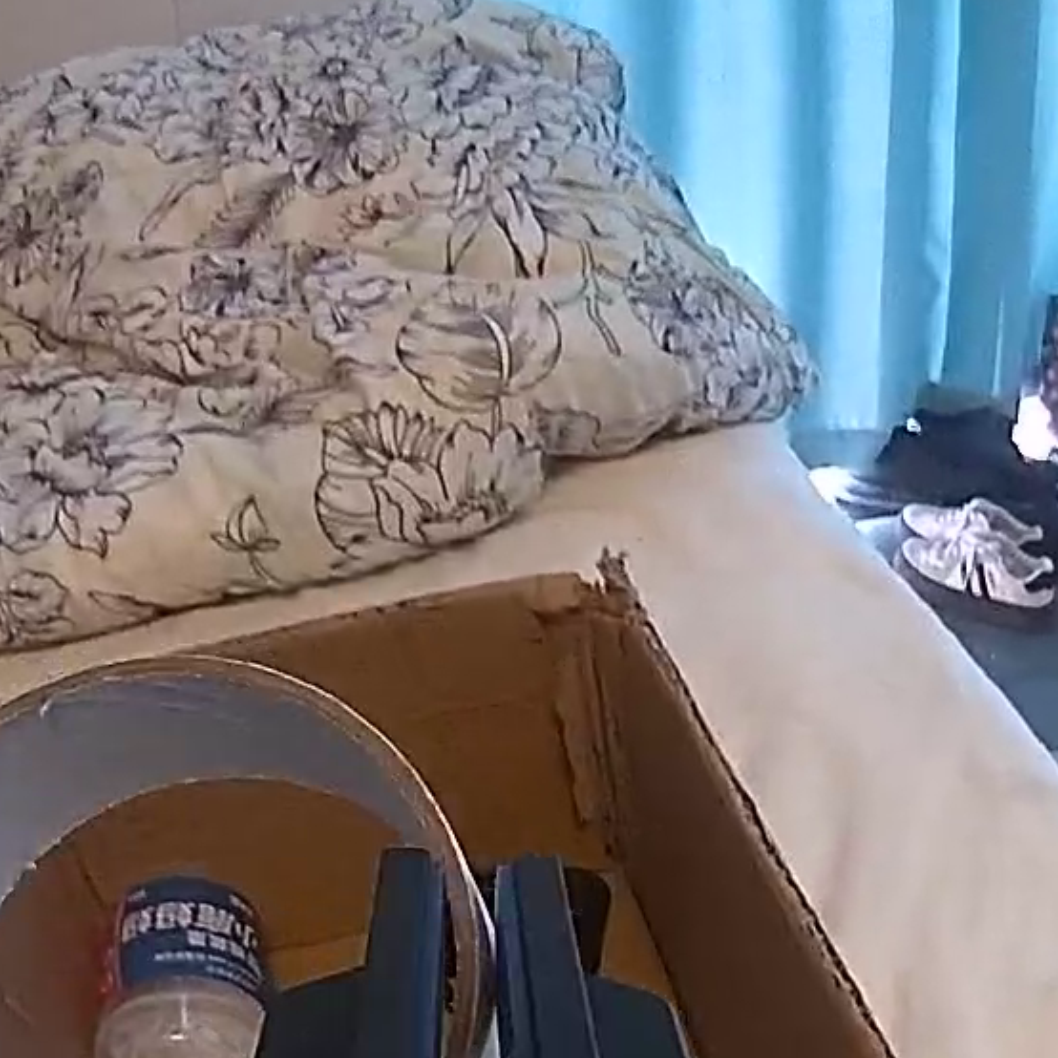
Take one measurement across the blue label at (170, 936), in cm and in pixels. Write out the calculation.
Actual size ≈ 5.3 cm
Edge pixels: (113, 936), (261, 938)
Size in the image = √((261 − 113)² + (938 − 936)²) = 148 px
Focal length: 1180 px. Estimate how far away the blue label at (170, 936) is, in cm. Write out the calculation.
Distance = focal length × actual size / size in the image = 1180 × 5.3 / 148 = 42.3 cm
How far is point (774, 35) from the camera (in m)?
1.381
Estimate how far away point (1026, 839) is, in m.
0.455
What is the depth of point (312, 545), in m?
0.639
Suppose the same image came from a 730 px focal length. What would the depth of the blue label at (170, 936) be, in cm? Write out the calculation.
Distance = focal length × actual size / size in the image = 730 × 5.3 / 148 = 26.1 cm
